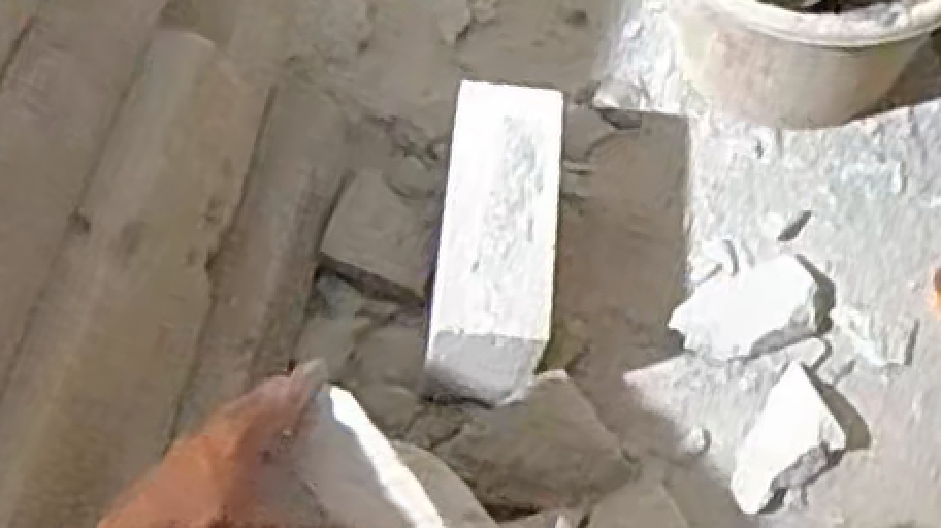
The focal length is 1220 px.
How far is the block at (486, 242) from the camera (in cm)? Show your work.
Edge pixels: (515, 86), (484, 404)
Actual span ≈ 22.1 cm
Span in the image = sqrt((515 - 484)^2 + (404 - 86)^2) = 320 px
Depth = focal length * actual span / span in the image = 1220 * 22.1 / 320 = 84.3 cm
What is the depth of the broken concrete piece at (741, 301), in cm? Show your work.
Edge pixels: (672, 333), (825, 280)
Actual span ≈ 11.6 cm
Span in the image = sqrt((825 - 672)^2 + (333 - 280)^2) = 162 px
Depth = focal length * actual span / span in the image = 1220 * 11.6 / 162 = 87.4 cm
